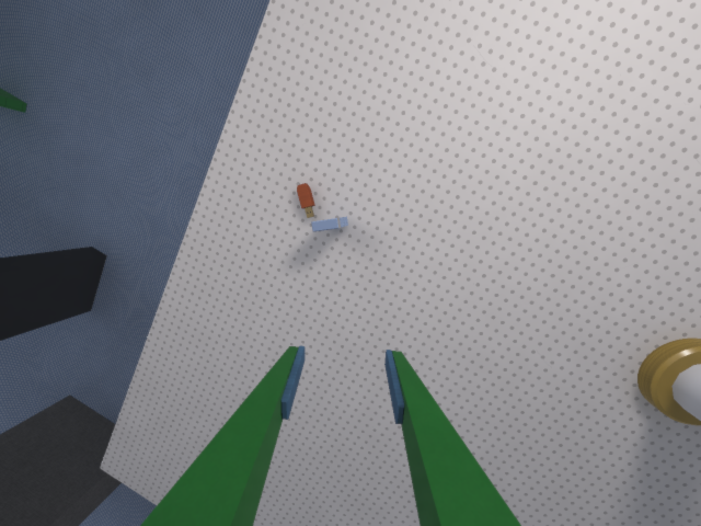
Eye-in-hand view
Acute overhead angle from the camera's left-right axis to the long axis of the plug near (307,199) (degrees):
75
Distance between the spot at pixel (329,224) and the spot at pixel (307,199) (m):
0.06
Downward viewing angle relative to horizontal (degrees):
75
